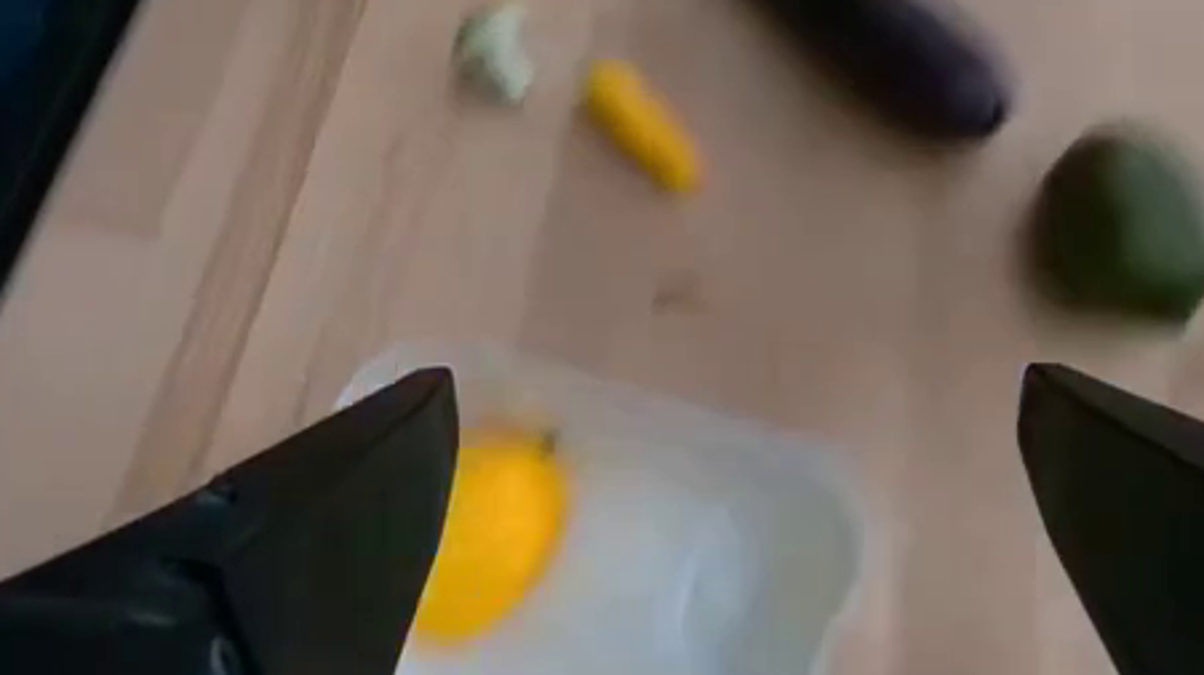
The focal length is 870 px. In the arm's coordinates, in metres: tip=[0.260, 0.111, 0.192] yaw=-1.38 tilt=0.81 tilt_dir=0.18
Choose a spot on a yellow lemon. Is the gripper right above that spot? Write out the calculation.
Yellow lemon: at (476, 534)
Going straight down, the gripper lands at: (669, 580)
Gap right in the picture ≈ -0.055 m
Gap up in the picture ≈ 0.007 m
Picture right, in the arm's axes = (cos(yaw), sin(yaw)) = (cos(-1.38), sin(-1.38)) = (0.190, -0.982)
Picture up, in the arm's axes = (-sin(yaw), cos(yaw)) = (0.982, 0.190)
Move = gap right × picture right + gap up × picture up = -0.055 × (0.190, -0.982) + 0.007 × (0.982, 0.190) = (-0.004, 0.055) m
New position = tip + move = (0.260, 0.111) + (-0.004, 0.055) = (0.256, 0.166) m
Length of the move = √((-0.004)² + 0.055²) = 0.055 m
Lined up (within 0.02 m)? 0.055 ≥ 0.02, so no
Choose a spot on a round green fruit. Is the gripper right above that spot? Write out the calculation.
Round green fruit: at (1130, 225)
Going straight down, the gripper lands at: (669, 580)
Gap right in the picture ≈ 0.154 m
Gap up in the picture ≈ 0.108 m
Picture right, in the arm's axes = (cos(yaw), sin(yaw)) = (cos(-1.38), sin(-1.38)) = (0.190, -0.982)
Picture up, in the arm's axes = (-sin(yaw), cos(yaw)) = (0.982, 0.190)
Move = gap right × picture right + gap up × picture up = 0.154 × (0.190, -0.982) + 0.108 × (0.982, 0.190) = (0.135, -0.131) m
New position = tip + move = (0.260, 0.111) + (0.135, -0.131) = (0.395, -0.020) m
Length of the move = √(0.135² + (-0.131)²) = 0.188 m
Lined up (within 0.02 m)? 0.188 ≥ 0.02, so no
